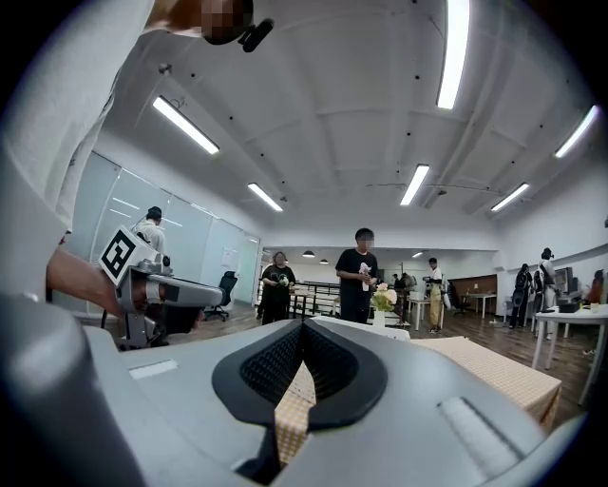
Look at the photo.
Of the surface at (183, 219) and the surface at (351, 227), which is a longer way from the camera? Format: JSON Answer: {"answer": "surface at (351, 227)"}
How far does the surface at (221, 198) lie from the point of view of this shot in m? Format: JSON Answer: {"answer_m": 3.36}
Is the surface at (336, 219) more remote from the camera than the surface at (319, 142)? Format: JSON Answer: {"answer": true}
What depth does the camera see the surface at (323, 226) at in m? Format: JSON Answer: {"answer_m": 4.48}
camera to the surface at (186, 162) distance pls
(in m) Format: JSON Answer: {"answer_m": 2.44}
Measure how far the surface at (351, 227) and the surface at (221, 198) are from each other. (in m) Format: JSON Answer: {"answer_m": 3.74}
